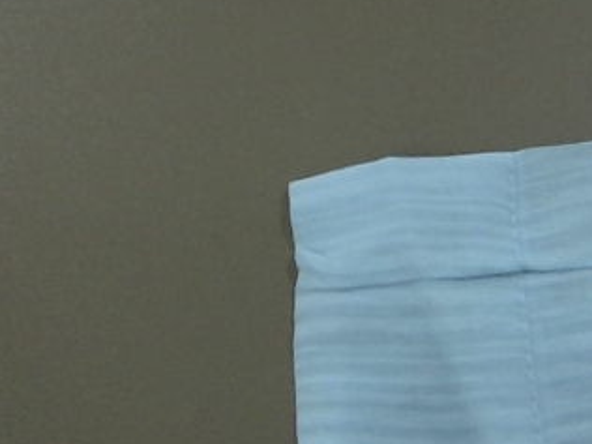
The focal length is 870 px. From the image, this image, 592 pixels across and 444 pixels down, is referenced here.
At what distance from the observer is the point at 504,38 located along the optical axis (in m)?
0.196

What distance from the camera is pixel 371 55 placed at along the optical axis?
0.197 m

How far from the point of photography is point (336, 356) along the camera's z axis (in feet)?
0.578

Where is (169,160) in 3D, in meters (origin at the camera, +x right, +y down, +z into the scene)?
(-0.028, -0.014, 0.192)

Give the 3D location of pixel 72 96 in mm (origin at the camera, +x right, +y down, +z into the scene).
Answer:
(-50, -28, 199)

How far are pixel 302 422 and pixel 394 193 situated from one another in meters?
0.051

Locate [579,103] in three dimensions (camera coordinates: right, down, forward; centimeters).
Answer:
(6.3, -2.6, 19.0)

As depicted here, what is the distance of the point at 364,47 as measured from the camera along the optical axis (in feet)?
0.649

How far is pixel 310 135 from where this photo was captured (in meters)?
0.192

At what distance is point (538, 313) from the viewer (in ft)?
0.576

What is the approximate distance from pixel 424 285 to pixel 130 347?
0.061 meters

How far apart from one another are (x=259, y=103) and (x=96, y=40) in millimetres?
42

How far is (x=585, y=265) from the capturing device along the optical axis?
0.178 metres

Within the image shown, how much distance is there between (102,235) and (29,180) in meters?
0.021

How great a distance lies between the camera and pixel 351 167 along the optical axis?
0.188 meters

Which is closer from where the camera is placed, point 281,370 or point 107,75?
point 281,370

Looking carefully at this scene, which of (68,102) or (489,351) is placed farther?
(68,102)

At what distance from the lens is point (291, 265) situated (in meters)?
0.184

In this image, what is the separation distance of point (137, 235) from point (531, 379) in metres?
0.086
